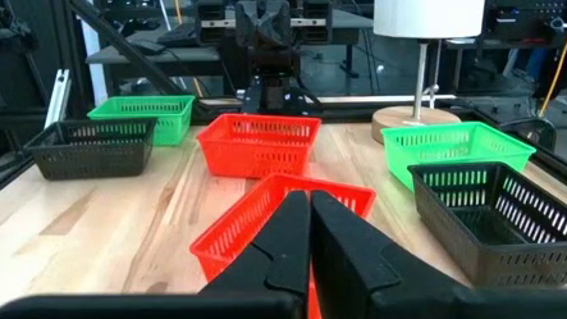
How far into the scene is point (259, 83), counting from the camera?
Approximately 0.761 metres.
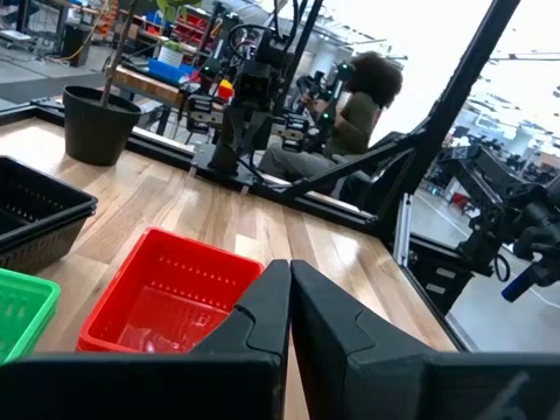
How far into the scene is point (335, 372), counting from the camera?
Approximately 0.065 metres.
